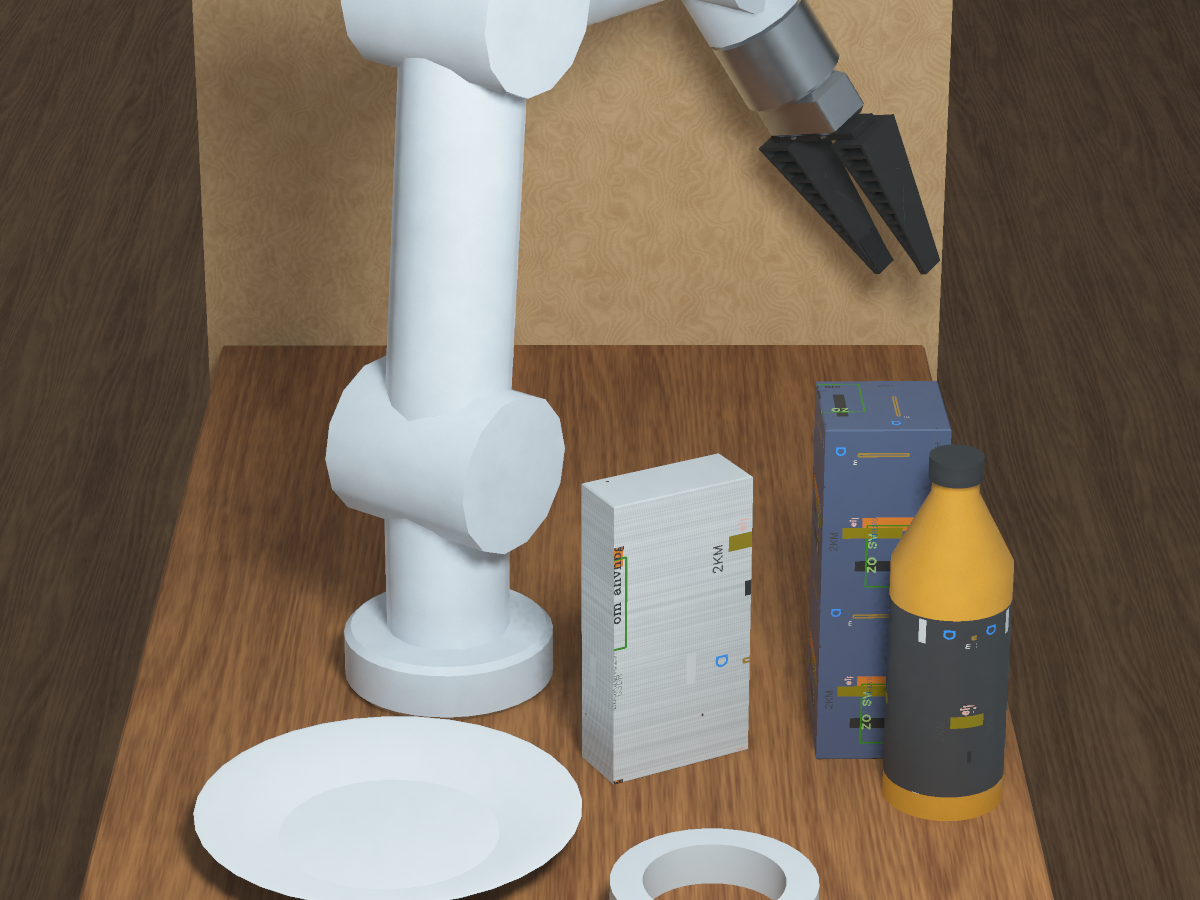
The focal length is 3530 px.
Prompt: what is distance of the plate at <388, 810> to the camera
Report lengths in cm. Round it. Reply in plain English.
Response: Measured from the camera, the plate at <388, 810> is 197 cm away.

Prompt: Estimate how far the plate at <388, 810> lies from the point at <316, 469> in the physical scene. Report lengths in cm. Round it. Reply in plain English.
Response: The real-world distance between the point at <316, 469> and the plate at <388, 810> is approximately 49 cm.

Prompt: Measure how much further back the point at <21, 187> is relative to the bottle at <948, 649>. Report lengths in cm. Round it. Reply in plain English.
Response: Measured from the camera, the point at <21, 187> sits behind the bottle at <948, 649> by 345 cm.

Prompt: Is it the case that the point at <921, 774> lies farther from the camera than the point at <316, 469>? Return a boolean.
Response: false

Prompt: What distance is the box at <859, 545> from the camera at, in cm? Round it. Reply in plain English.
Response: The image puts the box at <859, 545> at a depth of 198 cm.

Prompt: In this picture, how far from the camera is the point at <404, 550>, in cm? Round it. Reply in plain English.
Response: The range from the camera to the point at <404, 550> is 207 cm.

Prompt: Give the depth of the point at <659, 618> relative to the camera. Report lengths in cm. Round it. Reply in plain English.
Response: The point at <659, 618> has a depth from the camera of 198 cm.

